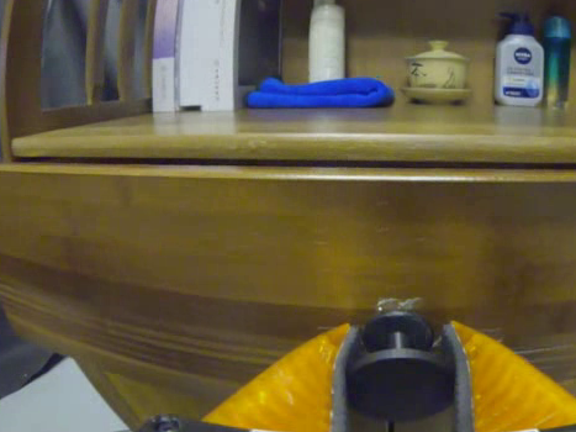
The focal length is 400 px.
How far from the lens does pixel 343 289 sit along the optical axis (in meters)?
0.14

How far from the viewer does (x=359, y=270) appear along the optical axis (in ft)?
0.46

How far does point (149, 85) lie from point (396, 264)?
1.248 feet

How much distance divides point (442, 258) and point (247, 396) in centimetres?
8.4

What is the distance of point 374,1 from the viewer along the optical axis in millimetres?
448

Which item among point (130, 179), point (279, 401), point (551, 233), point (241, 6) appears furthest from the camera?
point (241, 6)

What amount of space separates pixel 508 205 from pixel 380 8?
45.6 centimetres

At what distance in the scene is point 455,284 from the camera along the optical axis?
0.13 metres

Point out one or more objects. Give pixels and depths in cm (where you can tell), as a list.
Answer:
- folded blue cloth [320, 91]: 37.3 cm
- white pump bottle [327, 32]: 43.8 cm
- countertop [396, 140]
- small lidded ceramic cup [437, 69]: 39.2 cm
- dark round knob [397, 365]: 10.4 cm

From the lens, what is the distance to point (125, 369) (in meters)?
0.20

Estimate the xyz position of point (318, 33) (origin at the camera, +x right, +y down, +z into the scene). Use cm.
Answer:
(2.6, -25.4, 44.2)

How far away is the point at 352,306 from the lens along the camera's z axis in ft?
0.48

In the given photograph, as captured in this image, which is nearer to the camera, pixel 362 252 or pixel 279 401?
pixel 279 401

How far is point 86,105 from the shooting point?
317mm

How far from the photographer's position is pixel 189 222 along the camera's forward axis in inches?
5.87

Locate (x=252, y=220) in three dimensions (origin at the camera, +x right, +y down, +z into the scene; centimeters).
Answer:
(-1.3, 0.2, 14.2)

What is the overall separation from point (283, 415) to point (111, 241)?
11.3 centimetres

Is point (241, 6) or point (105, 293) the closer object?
point (105, 293)
